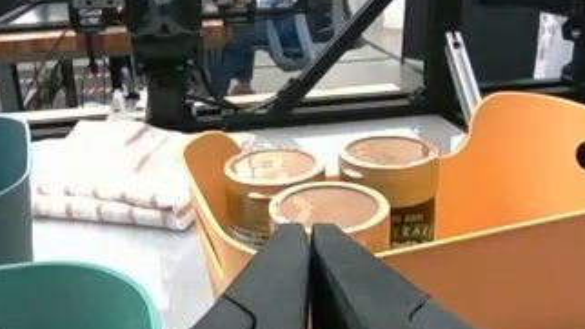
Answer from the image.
Tell me the distance from the camera to point (138, 111).
[1] 30.7 cm
[2] 81.3 cm
[3] 132.3 cm
[4] 50.0 cm
=> 2
How far off is point (55, 160) from whoever took this picture?
[1] 111.9 cm
[2] 61.0 cm
[3] 376.7 cm
[4] 205.4 cm
=> 2
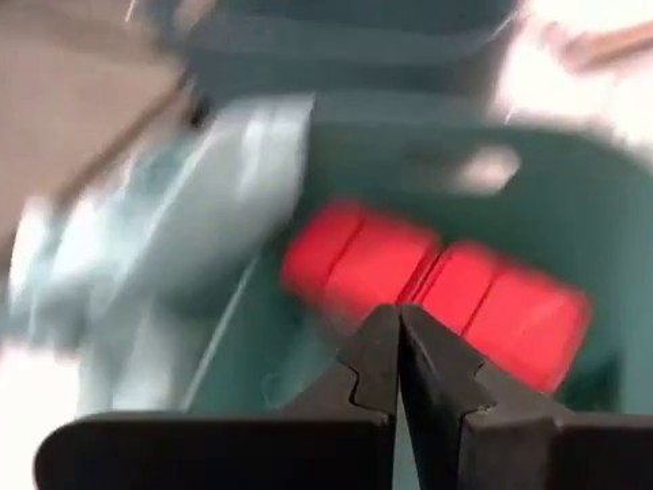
Tell me the distance from the camera to point (41, 346).
[1] 30.5 cm
[2] 46.3 cm
[3] 106.3 cm
[4] 70.1 cm
=> 1
How far off is point (614, 240) from whoever took this picture?
[1] 4.7 cm
[2] 17.6 cm
[3] 34.2 cm
[4] 9.1 cm
=> 2
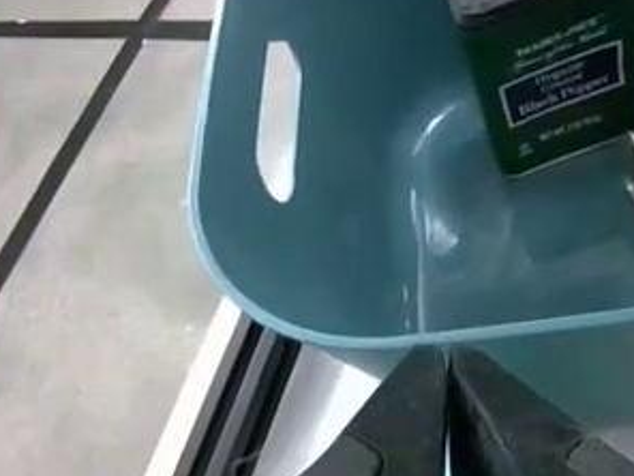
Tell me the distance from the camera to point (303, 410).
[1] 25.3 cm
[2] 35.6 cm
=> 1
How far off is point (493, 449) from whoever took this picture?
[1] 13.2 cm
[2] 7.2 cm
=> 2
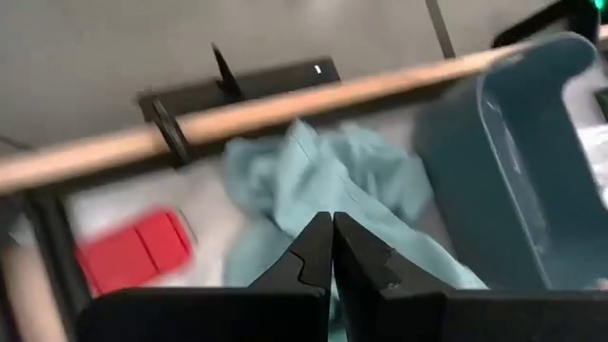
Tell me the distance from the camera to point (18, 254).
[1] 13.8 cm
[2] 25.6 cm
=> 2
How far off is point (497, 224) from whoever took this picture?
[1] 42.4 cm
[2] 29.4 cm
=> 2
